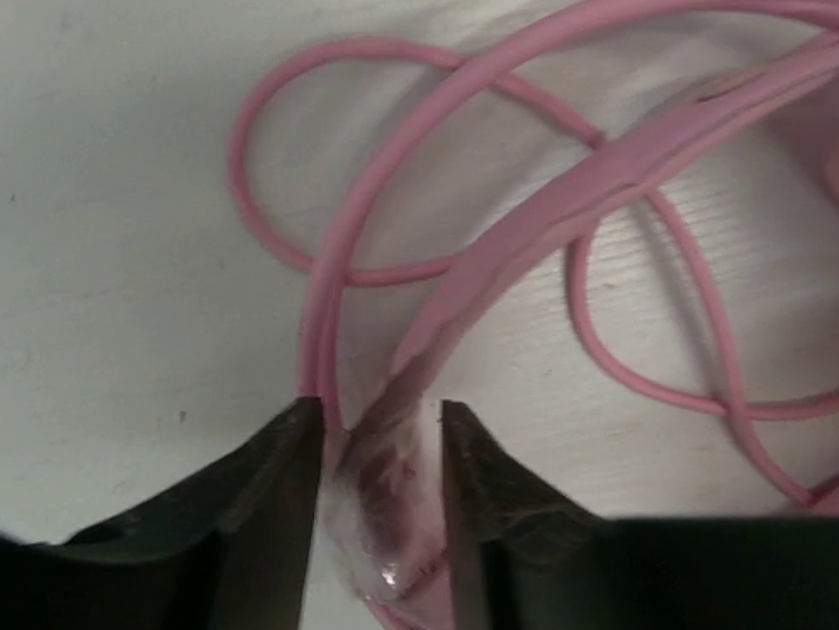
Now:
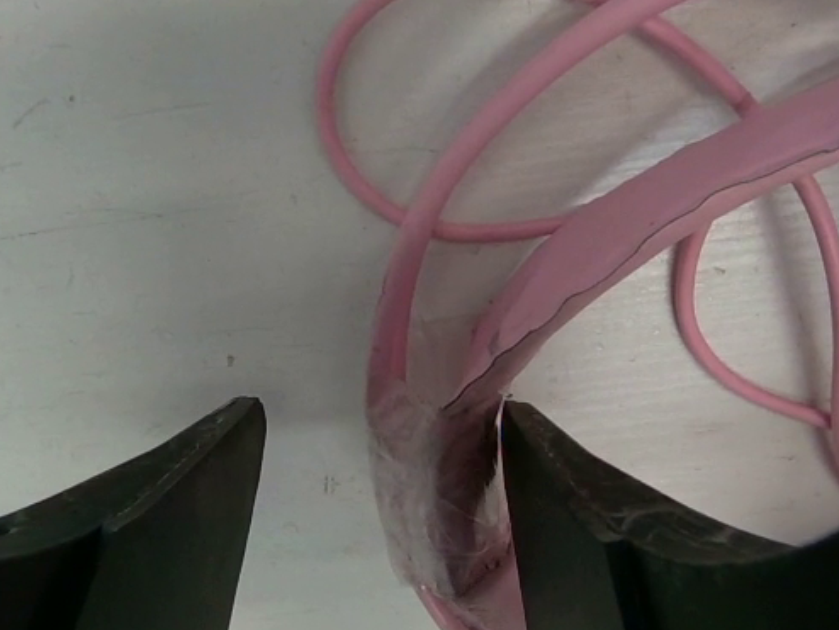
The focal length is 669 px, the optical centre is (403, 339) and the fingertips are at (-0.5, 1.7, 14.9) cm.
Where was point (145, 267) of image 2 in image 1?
[94, 339]
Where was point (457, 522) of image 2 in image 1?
[387, 531]
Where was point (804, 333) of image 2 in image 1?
[694, 333]
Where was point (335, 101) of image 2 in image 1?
[246, 175]
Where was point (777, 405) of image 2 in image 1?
[682, 400]
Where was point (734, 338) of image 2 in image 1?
[632, 345]
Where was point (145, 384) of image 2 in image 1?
[104, 448]
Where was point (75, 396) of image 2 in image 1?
[42, 465]
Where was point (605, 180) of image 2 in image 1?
[489, 220]
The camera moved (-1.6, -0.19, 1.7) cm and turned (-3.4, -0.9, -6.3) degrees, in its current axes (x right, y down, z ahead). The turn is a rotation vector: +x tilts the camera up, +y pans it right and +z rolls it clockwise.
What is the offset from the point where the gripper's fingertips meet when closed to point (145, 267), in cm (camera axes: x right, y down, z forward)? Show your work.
Same point in image 1: (94, 339)
Lens distortion: small
Corrected for the turn = (94, 339) rotated by (3.4, 0.9, 6.3) degrees = (110, 266)
Disparity in x = 110 − 145 = -35 px
Pixels from centre = 110 − 403 = -293 px
Depth = (focal length × move right − pixels from centre × move ahead) ÷ disparity = (669 × (-1.6) − (-293) × 1.7) ÷ (-35) = (-1070.4 − (-498.1)) ÷ (-35) = -572.3 ÷ (-35) = 16.4 cm
Right of the camera = (x − centre x) × depth ÷ focal length = (145 − 403) × 16.4 ÷ 669 = -6.3 cm
Down from the camera = (y − centre y) × depth ÷ focal length = (267 − 339) × 16.4 ÷ 669 = -1.8 cm
From the fingertips = (right, down, depth) − fingertips = (-6.3, -1.8, 16.4) − (-0.5, 1.7, 14.9) = (-5.8, -3.5, 1.5) cm
Between the fingers? no
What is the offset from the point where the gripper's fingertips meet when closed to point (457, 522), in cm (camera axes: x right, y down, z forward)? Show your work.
Same point in image 1: (387, 531)
Lens distortion: small
Corrected for the turn = (387, 531) rotated by (3.4, 0.9, 6.3) degrees = (379, 486)
Disparity in x = 379 − 457 = -78 px
Pixels from centre = 379 − 403 = -24 px
Depth = (focal length × move right − pixels from centre × move ahead) ÷ disparity = (669 × (-1.6) − (-24) × 1.7) ÷ (-78) = (-1070.4 − (-40.8)) ÷ (-78) = -1029.6 ÷ (-78) = 13.2 cm
Right of the camera = (x − centre x) × depth ÷ focal length = (457 − 403) × 13.2 ÷ 669 = 1.1 cm
Down from the camera = (y − centre y) × depth ÷ focal length = (522 − 339) × 13.2 ÷ 669 = 3.6 cm
From the fingertips = (right, down, depth) − fingertips = (1.1, 3.6, 13.2) − (-0.5, 1.7, 14.9) = (1.6, 1.9, -1.7) cm
Between the fingers? maybe
